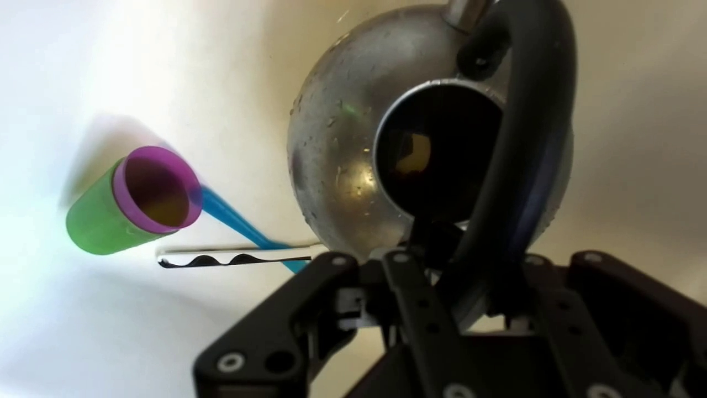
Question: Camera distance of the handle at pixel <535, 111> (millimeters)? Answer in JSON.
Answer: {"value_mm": 98}

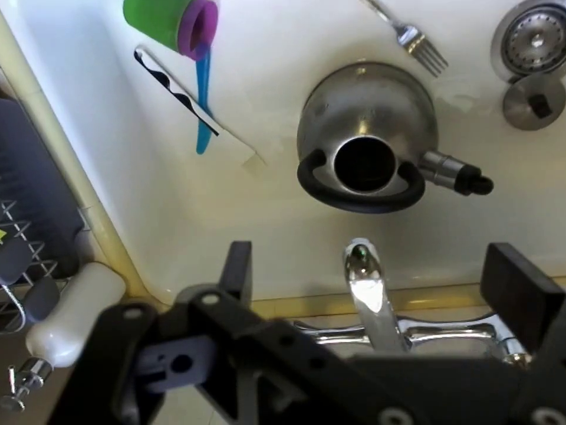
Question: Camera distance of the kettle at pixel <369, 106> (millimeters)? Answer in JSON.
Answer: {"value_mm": 511}

